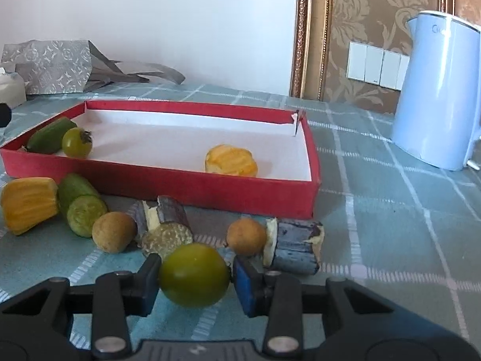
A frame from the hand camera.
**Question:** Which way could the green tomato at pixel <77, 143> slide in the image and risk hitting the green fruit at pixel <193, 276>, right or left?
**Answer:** right

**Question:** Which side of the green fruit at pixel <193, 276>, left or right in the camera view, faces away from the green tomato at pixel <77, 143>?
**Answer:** right

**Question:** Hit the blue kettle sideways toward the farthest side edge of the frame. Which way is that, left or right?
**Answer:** left

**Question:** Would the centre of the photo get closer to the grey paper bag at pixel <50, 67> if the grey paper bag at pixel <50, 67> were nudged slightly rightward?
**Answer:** yes

